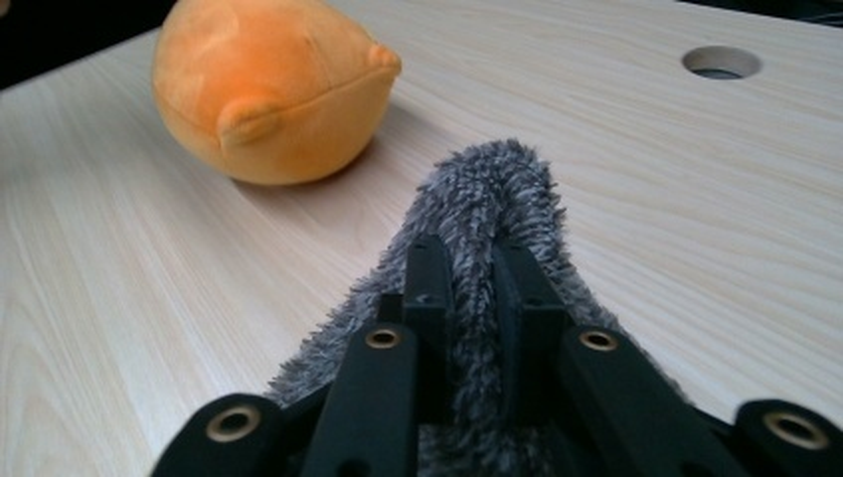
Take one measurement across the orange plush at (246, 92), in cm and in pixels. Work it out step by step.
Actual span ≈ 12.7 cm
Endpoints: (154, 92), (388, 92)
Span in pixels = 388 − 154 = 234 px
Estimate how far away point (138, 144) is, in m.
0.35
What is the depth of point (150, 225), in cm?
27.9
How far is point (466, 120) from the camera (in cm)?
30.6
